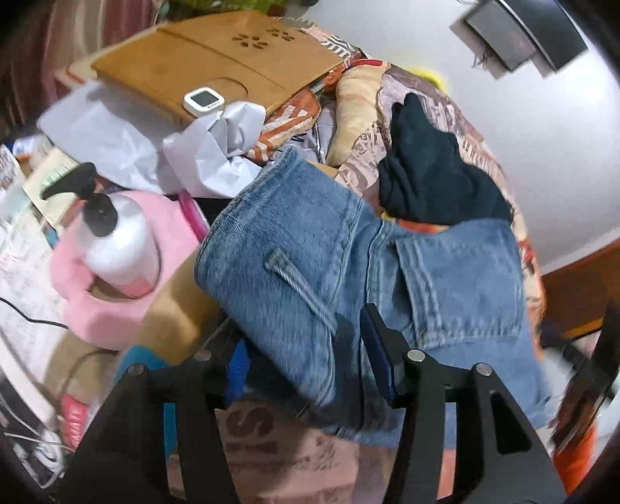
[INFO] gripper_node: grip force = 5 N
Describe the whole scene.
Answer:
Blue denim clothing lies on a patterned cloth beneath a black gripper, with a dark cloth behind it. To the left are a pump bottle, a pink object, crumpled white material and some cables. A wooden board with paw-like cutouts sits at the back, near a pale wall.
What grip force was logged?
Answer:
The logged grip force was 5 N.
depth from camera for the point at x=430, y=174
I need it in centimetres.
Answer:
32.7 cm
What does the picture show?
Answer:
A gripper with black fingers is over a piece of blue denim clothing on a cluttered, patterned cloth surface.
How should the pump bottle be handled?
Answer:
Keep it upright; avoid pressing the pump.
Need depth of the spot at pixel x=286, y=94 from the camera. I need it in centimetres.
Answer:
31.4 cm
